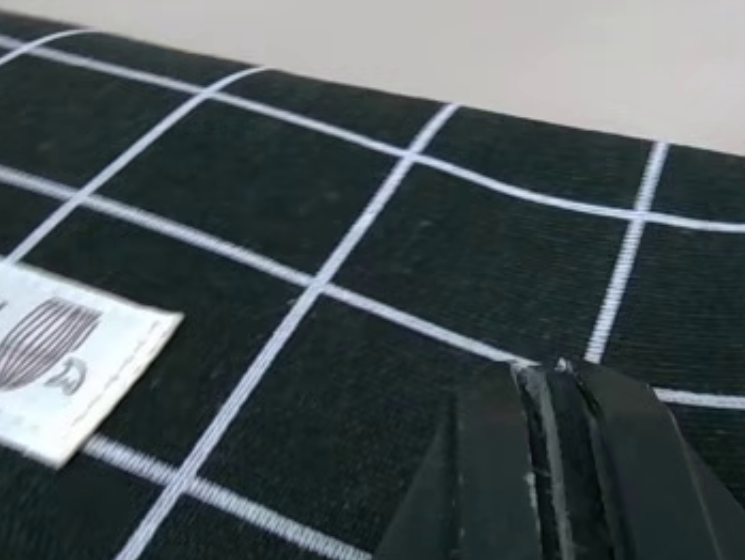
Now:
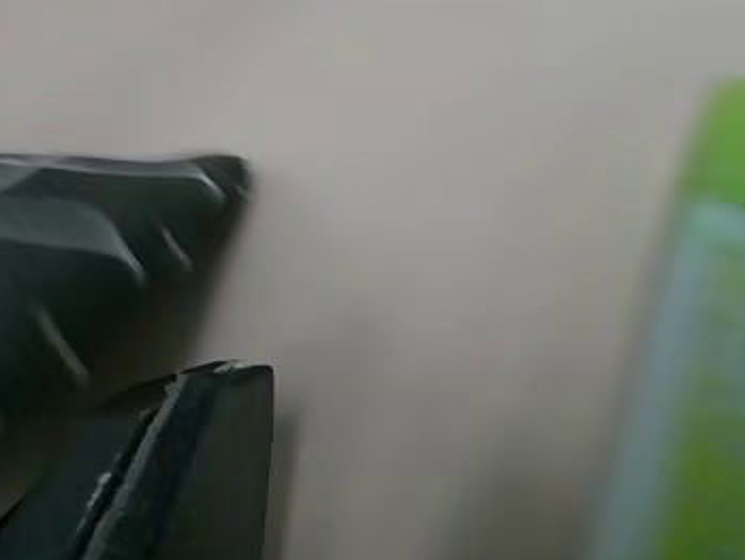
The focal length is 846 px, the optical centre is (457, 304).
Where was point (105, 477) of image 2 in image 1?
on the gripper
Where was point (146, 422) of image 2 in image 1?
on the gripper
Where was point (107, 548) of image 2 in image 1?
on the gripper
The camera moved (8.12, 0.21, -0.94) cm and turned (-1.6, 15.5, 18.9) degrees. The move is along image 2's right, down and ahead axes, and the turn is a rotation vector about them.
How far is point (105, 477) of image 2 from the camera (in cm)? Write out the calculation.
Same point in image 1: it moves with the camera, so can't triangulate
Depth by eye ≈ 6.5 cm
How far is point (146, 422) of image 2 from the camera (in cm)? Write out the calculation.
Same point in image 1: it moves with the camera, so can't triangulate
Depth by eye ≈ 7.1 cm
